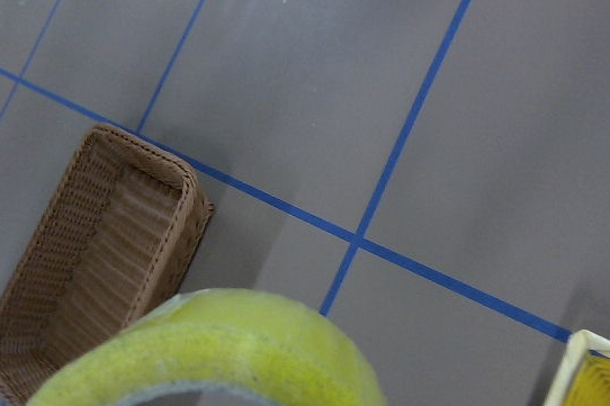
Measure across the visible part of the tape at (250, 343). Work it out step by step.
Physical size ≈ 7.2 cm
Edge pixels: (41, 388), (378, 388)
Size in the image = 378 - 41 = 337 px
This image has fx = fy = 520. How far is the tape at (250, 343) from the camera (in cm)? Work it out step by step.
Depth = focal length · physical size / size in the image = 520 · 7.2 / 337 = 11.1 cm
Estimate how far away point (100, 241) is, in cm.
69.8
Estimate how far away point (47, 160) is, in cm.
83.9
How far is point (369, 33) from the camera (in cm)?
57.3
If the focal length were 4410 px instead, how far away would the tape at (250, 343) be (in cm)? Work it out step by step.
Depth = focal length · physical size / size in the image = 4410 · 7.2 / 337 = 94.2 cm
